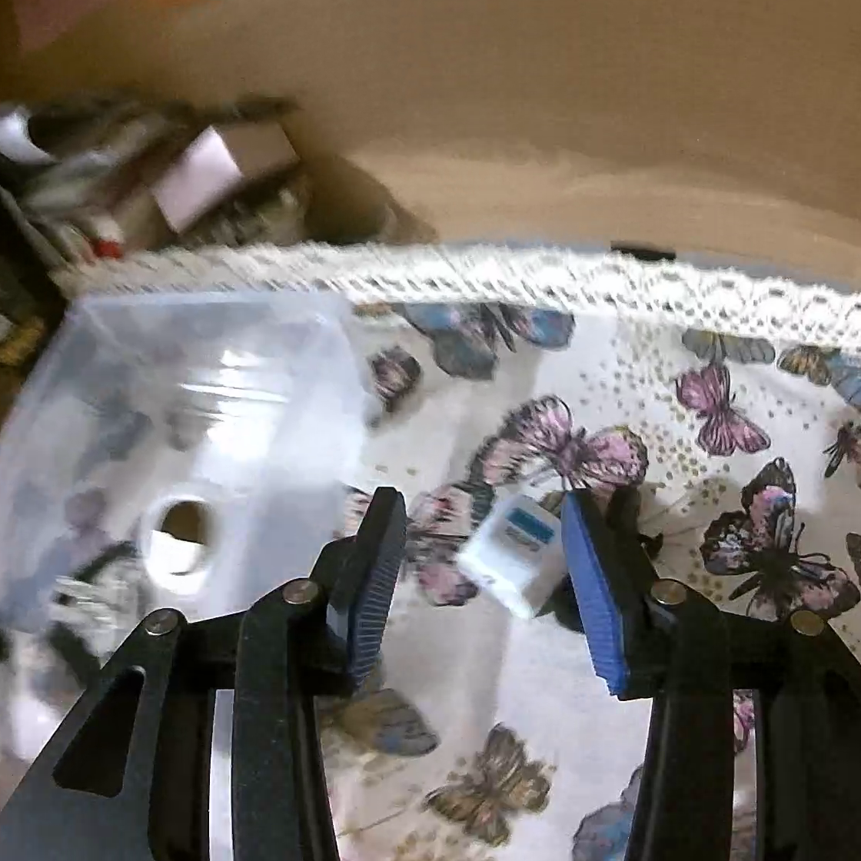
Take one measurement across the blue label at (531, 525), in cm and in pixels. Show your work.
Real span ≈ 1.6 cm
Opposite edges: (510, 513), (552, 537)
Span in the image = sqrt((552 - 510)^2 + (537 - 513)^2) = 48 px
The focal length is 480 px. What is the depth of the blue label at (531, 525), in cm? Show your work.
Distance = focal length * real span / span in the image = 480 * 1.6 / 48 = 16.0 cm
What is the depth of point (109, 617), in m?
0.157
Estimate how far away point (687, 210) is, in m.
0.281
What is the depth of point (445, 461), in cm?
20.4
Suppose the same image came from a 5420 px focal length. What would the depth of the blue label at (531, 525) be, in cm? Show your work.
Distance = focal length * real span / span in the image = 5420 * 1.6 / 48 = 180.7 cm
